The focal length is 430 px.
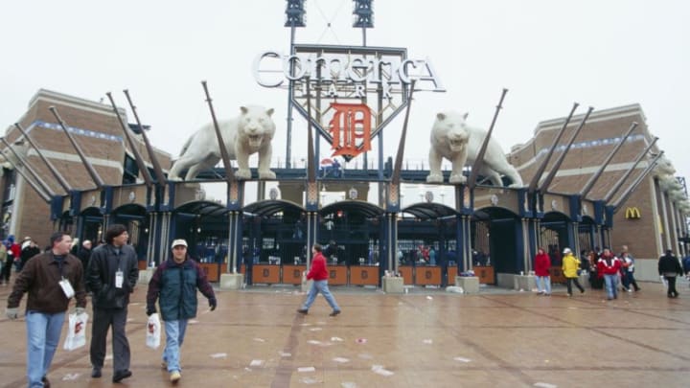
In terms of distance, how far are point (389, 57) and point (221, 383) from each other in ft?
67.1

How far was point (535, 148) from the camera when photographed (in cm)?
3441

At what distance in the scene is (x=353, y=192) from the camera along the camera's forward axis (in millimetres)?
16094

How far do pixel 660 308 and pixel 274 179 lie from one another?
12.8 m

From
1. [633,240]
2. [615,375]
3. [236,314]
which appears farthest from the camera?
[633,240]

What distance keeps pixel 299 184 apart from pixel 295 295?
4184 mm

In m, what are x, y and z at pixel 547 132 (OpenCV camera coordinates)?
(15.45, -4.67, 32.47)

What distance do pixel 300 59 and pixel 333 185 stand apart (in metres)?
8.81

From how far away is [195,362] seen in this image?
565cm

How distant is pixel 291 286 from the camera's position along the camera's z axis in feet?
58.1

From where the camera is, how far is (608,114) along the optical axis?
29.5 m

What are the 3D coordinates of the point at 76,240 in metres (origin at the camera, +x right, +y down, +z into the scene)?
(-7.89, 1.38, 12.51)

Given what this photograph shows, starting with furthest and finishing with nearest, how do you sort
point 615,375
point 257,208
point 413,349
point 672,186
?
point 672,186, point 257,208, point 413,349, point 615,375

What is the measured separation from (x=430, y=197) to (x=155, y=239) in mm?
11102

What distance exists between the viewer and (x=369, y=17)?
34.4m

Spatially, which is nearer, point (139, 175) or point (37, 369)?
point (37, 369)

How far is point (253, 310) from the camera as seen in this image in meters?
10.4

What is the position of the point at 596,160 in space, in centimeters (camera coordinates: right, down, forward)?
(1724, -230, 2920)

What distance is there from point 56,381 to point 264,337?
10.3ft

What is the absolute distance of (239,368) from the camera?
17.7ft

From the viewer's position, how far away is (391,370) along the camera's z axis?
5.41m

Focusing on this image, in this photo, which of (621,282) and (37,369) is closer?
(37,369)

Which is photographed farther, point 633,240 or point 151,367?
point 633,240
